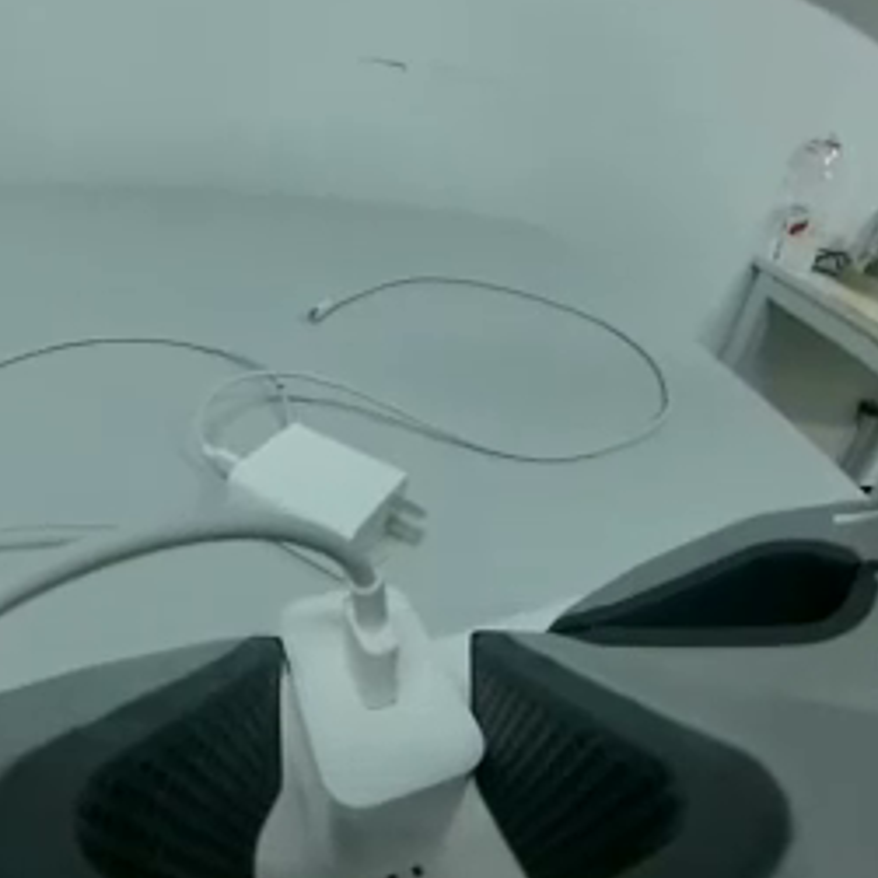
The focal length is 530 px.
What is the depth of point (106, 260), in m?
0.511
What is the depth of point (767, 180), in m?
0.937
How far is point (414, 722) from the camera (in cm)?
8.8
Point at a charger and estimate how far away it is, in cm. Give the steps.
Position in the image: (306, 477)
Edges: (254, 452), (422, 530)
Apparent size = √((422 - 254)² + (530 - 452)²) = 185 px
Actual size ≈ 8.6 cm
Depth = focal length · actual size / apparent size = 530 · 8.6 / 185 = 24.6 cm
